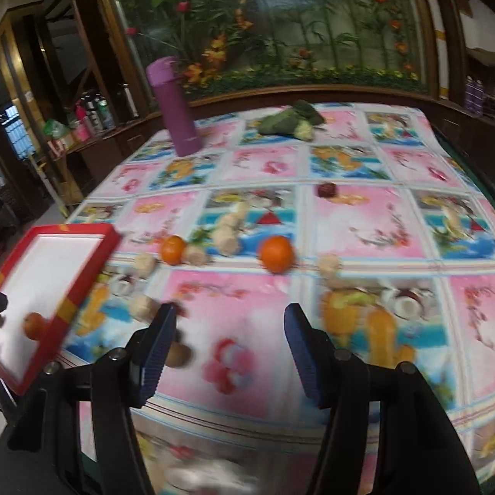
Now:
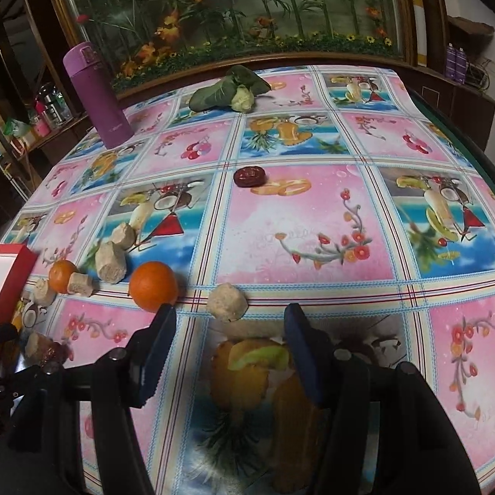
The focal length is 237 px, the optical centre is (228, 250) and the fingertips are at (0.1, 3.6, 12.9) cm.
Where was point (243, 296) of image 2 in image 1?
[340, 263]
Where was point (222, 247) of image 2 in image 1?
[315, 234]
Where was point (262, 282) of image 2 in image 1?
[347, 256]
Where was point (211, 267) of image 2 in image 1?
[310, 246]
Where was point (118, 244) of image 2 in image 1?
[233, 227]
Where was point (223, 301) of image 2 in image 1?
[334, 265]
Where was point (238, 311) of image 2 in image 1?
[337, 272]
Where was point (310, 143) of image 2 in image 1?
[362, 170]
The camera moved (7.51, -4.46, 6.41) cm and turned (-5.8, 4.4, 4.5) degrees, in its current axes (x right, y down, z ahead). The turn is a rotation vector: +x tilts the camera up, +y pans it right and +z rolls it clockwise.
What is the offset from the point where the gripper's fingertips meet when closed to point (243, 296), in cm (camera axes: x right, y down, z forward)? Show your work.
In image 1: (340, 263)
Lens distortion: too large to triangulate
Depth by eye ≈ 13.7 cm
Right of the camera = (x - centre x) * depth / focal length = (243 - 228) * 13.7 / 237 = 0.9 cm
Down from the camera = (y - centre y) * depth / focal length = (296 - 250) * 13.7 / 237 = 2.7 cm
Offset = (right, down, depth) - fingertips = (0.9, 2.7, 13.7) - (0.1, 3.6, 12.9) = (0.8, -0.9, 0.8) cm
Between the fingers? maybe
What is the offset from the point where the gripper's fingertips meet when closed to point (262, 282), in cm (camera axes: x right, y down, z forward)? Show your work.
In image 1: (347, 256)
Lens distortion: too large to triangulate
Depth by eye ≈ 15.1 cm
Right of the camera = (x - centre x) * depth / focal length = (262 - 228) * 15.1 / 237 = 2.2 cm
Down from the camera = (y - centre y) * depth / focal length = (282 - 250) * 15.1 / 237 = 2.0 cm
Offset = (right, down, depth) - fingertips = (2.2, 2.0, 15.1) - (0.1, 3.6, 12.9) = (2.1, -1.6, 2.2) cm
Between the fingers? no
